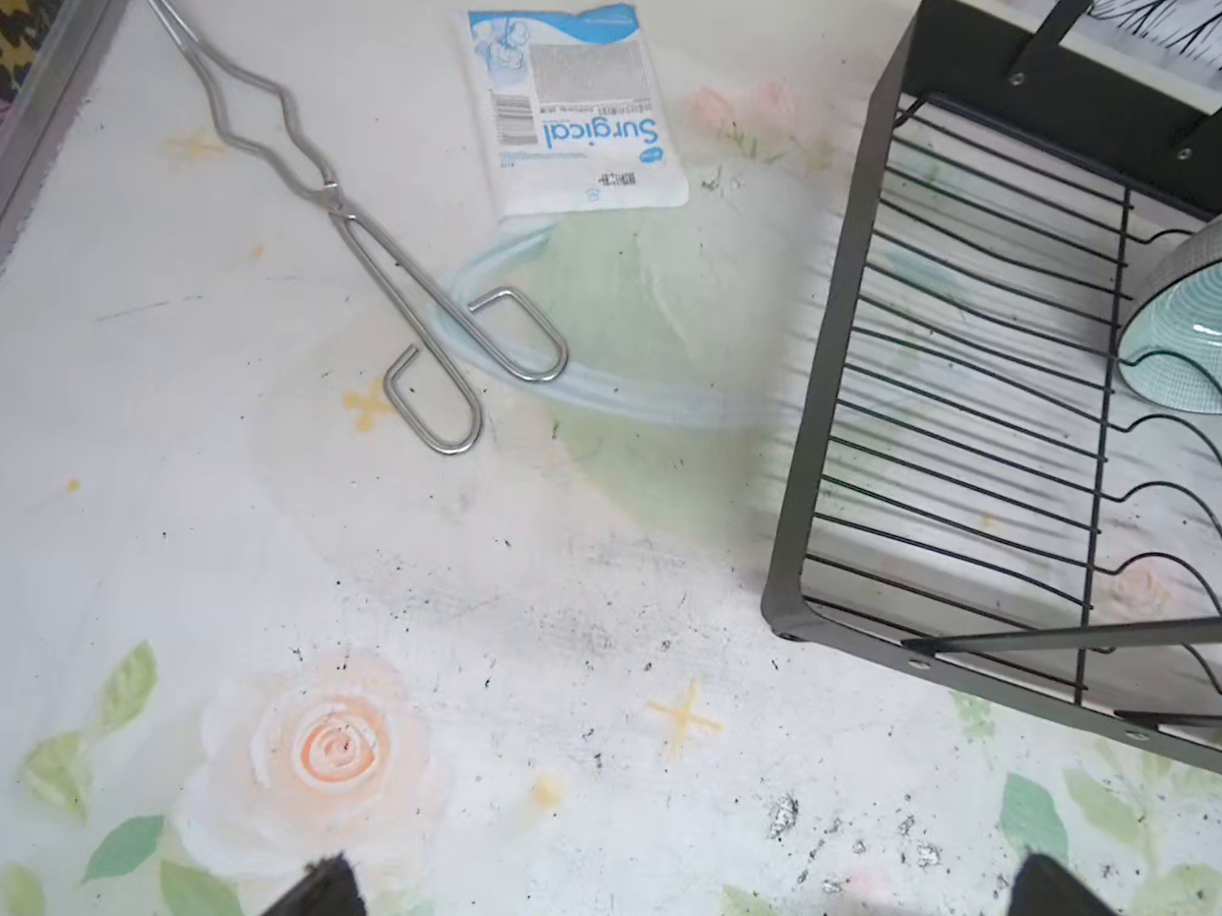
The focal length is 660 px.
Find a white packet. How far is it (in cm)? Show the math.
Position in the image: (579, 144)
Endpoints: (479, 114), (659, 104)
Apparent size = √((659 − 479)² + (114 − 104)²) = 180 px
Physical size ≈ 8.9 cm
Depth = focal length × physical size ÷ apparent size = 660 × 8.9 ÷ 180 = 32.6 cm
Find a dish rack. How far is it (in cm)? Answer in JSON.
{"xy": [1110, 562], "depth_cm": 34.3}
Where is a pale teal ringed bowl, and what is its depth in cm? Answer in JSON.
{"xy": [1208, 320], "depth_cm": 33.9}
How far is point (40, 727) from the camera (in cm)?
24.4
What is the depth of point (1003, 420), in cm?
34.5
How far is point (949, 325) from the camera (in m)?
0.35
